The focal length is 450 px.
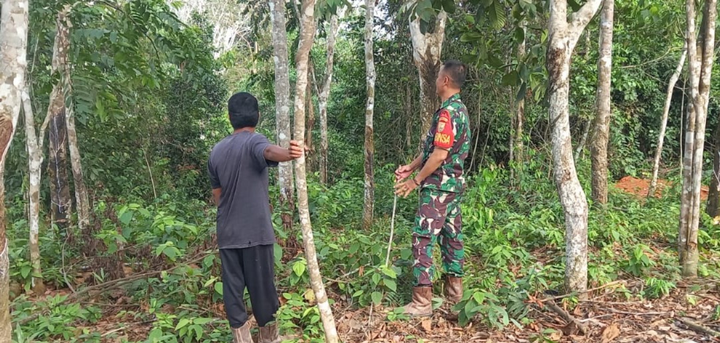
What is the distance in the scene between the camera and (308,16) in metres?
2.41

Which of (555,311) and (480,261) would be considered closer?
(555,311)

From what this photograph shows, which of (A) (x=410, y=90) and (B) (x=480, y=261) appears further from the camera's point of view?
(A) (x=410, y=90)

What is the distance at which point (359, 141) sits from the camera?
36.5 feet

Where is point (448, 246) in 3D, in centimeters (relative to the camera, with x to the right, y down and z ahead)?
(69, 58, 354)

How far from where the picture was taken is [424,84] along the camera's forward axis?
5.27 meters

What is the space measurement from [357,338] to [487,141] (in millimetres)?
6541

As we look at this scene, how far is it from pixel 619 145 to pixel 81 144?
10144mm

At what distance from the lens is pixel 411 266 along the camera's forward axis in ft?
12.1

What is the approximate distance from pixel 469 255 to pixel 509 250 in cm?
47

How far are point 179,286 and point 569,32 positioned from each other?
344 cm

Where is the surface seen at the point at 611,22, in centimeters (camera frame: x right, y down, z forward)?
(309, -183, 557)

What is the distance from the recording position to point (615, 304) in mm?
3293

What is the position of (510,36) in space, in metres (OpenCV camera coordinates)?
(1.95, -1.74, 5.89)

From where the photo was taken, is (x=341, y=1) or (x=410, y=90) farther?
(x=410, y=90)

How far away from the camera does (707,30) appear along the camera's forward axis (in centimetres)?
374

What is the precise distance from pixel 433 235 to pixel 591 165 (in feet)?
12.8

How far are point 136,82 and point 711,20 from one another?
17.1 ft

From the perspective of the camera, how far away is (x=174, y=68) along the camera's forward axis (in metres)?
8.55

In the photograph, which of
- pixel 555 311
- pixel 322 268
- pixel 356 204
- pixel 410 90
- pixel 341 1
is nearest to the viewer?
pixel 555 311

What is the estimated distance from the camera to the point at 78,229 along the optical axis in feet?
15.5

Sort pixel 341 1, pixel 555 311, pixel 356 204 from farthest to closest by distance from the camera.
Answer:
pixel 356 204 > pixel 341 1 > pixel 555 311

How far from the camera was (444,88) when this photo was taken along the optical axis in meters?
3.33
